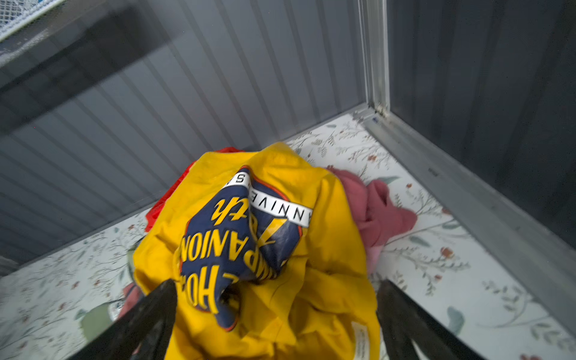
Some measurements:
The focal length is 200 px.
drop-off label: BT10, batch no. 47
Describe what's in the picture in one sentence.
A crumpled yellow garment with a dark printed design lies on top of other cloth items on a floral-patterned surface, with grey ribbed panels behind.

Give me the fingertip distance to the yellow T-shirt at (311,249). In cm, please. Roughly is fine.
14

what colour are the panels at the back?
Grey

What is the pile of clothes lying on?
A white surface with a floral pattern

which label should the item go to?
BT10

